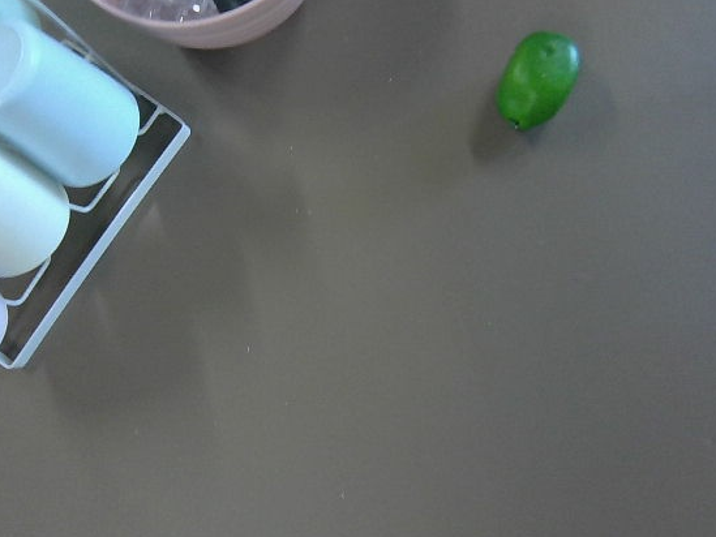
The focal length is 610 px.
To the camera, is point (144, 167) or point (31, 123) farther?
point (144, 167)

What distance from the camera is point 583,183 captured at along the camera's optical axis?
444 mm

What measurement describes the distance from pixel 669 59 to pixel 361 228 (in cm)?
26.0

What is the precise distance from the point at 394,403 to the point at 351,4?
0.31 meters

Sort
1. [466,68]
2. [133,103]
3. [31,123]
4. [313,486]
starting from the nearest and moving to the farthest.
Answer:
[31,123] < [133,103] < [313,486] < [466,68]

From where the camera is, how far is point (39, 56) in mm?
328

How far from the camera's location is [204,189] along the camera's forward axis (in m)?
0.47

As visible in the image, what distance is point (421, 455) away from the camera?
1.411ft

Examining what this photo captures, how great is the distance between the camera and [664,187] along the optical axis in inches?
17.23

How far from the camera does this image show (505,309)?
0.44 metres

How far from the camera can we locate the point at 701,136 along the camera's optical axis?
440 millimetres

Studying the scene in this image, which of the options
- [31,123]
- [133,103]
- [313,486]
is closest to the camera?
[31,123]

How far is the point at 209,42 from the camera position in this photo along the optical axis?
41.6cm

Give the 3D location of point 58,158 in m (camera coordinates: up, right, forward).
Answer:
(0.066, -0.181, 0.362)

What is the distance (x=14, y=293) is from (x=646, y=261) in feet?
1.56

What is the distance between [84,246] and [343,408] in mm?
238

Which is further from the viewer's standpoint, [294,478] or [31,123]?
[294,478]

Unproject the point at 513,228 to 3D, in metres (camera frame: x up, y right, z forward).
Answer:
(0.029, 0.113, 0.444)

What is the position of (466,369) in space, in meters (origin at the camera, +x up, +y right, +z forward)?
(-0.072, 0.077, 0.435)

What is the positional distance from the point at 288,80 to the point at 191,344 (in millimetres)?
219

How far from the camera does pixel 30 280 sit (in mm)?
472

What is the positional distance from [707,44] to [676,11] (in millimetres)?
34

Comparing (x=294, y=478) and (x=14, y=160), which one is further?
(x=294, y=478)
